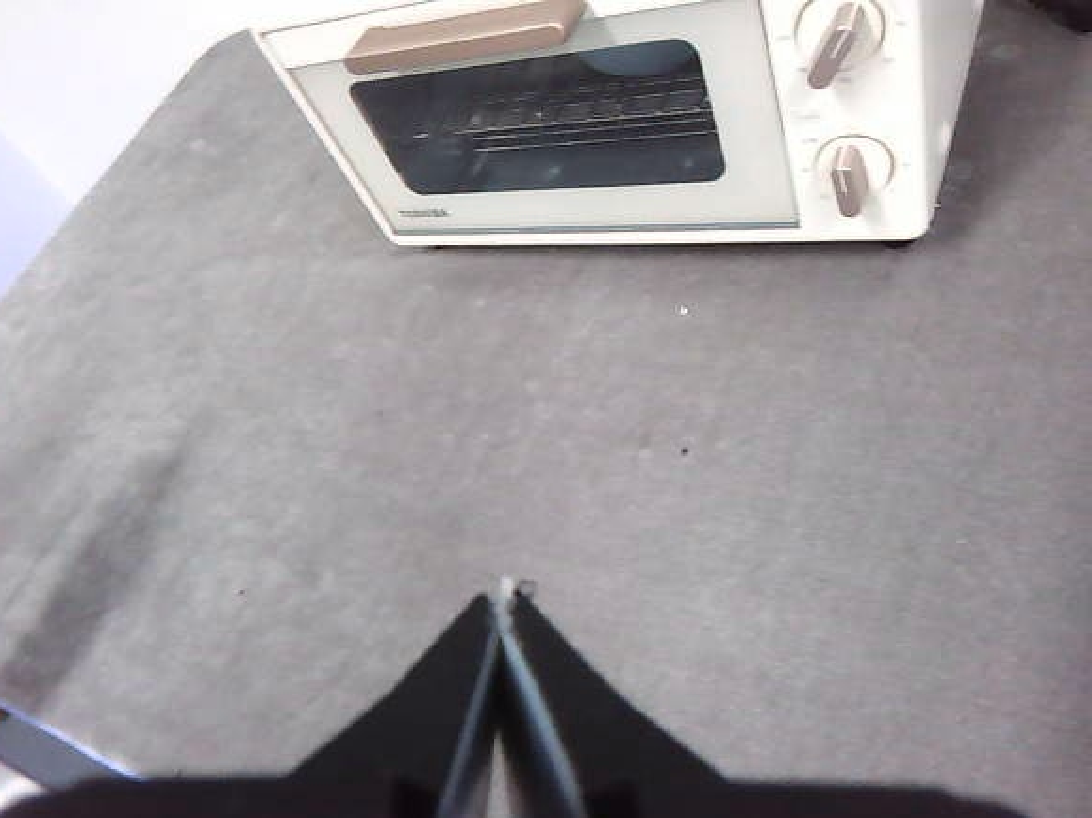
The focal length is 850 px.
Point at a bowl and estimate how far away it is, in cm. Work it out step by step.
Position in the image: (634, 59)
Opposite edges: (581, 59), (694, 59)
Apparent size = 694 - 581 = 113 px
True size ≈ 5.9 cm
Depth = focal length × true size / apparent size = 850 × 5.9 / 113 = 44.4 cm
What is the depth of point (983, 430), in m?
0.41
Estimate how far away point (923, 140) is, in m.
0.40
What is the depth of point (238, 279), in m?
0.74
